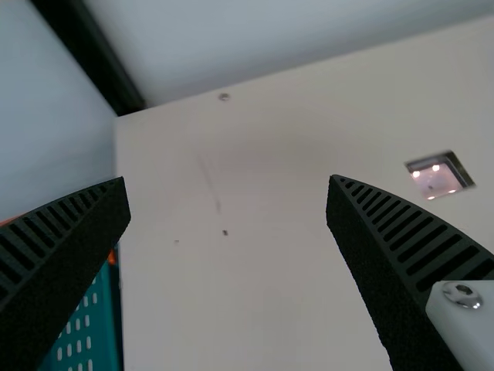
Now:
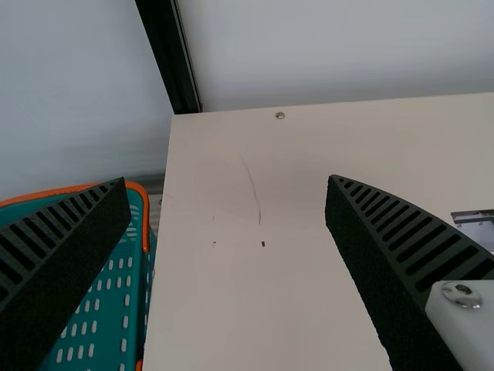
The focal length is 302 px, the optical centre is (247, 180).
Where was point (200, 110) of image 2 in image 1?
[142, 107]
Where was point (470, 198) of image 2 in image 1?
[423, 144]
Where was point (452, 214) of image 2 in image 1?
[408, 164]
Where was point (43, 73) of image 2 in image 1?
out of view
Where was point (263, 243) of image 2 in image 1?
[226, 232]
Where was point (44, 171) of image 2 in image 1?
[5, 201]
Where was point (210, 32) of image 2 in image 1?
[130, 24]
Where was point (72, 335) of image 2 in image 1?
[70, 356]
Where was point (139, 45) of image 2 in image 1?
[59, 52]
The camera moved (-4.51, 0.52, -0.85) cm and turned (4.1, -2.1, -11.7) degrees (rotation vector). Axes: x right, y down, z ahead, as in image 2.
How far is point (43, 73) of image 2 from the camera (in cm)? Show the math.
Same point in image 1: out of view, so can't triangulate
Depth by eye: about 45.4 cm
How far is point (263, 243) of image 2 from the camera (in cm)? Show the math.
Same point in image 1: (226, 232)
Lens distortion: small
Corrected for the turn = (226, 232) rotated by (-4.1, 2.1, 11.7) degrees = (224, 250)
Parallax in x = 224 - 263 = -39 px
Pixels from centre = 224 - 247 = -23 px
Depth = (focal length * move right - pixels from centre * move ahead) / parallax = (302 * (-4.51) - (-23) * (-0.85)) / (-39) = (-1362.02 - 19.55) / (-39) = -1381.57 / (-39) = 35.4 cm
